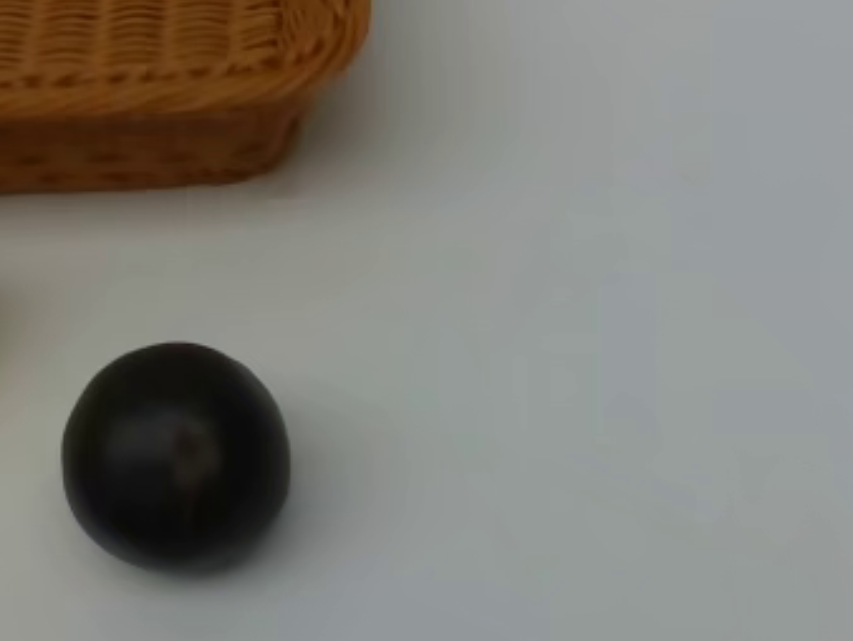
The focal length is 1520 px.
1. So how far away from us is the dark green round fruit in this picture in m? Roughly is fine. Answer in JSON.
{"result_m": 0.40}
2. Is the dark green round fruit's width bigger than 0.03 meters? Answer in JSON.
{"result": true}
